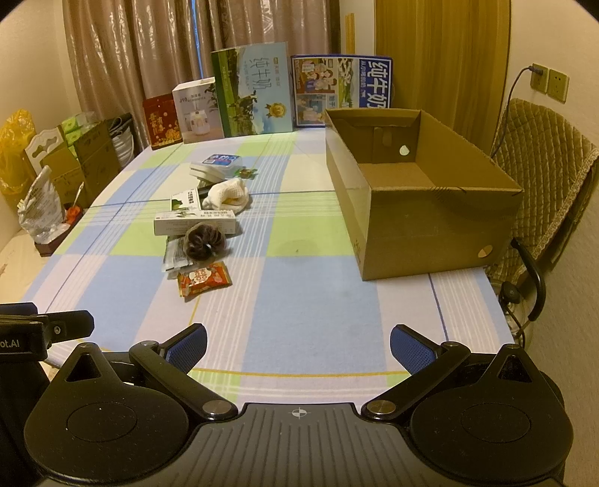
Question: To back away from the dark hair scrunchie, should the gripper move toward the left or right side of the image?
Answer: right

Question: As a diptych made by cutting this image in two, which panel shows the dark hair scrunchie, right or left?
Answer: left

